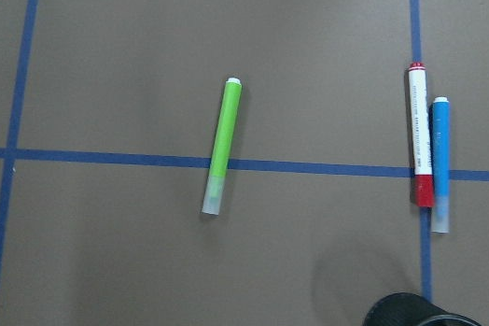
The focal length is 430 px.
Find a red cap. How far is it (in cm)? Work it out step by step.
Location: (424, 180)
Edges: (423, 174), (425, 206)
Size in the image = √((425 − 423)² + (206 − 174)²) = 32 px
Real size ≈ 3.0 cm
Depth = focal length × real size / size in the image = 430 × 3.0 / 32 = 40.3 cm
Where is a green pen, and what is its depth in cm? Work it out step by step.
Location: (218, 163)
Edges: (210, 213), (234, 78)
Size in the image = √((234 − 210)² + (213 − 78)²) = 137 px
Real size ≈ 13.2 cm
Depth = focal length × real size / size in the image = 430 × 13.2 / 137 = 41.4 cm
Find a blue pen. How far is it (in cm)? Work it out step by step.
Location: (440, 109)
Edges: (440, 232), (441, 97)
Size in the image = √((441 − 440)² + (232 − 97)²) = 135 px
Real size ≈ 13.2 cm
Depth = focal length × real size / size in the image = 430 × 13.2 / 135 = 42.0 cm
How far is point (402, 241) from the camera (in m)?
0.419
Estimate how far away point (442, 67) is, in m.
0.454
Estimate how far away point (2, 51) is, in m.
0.432
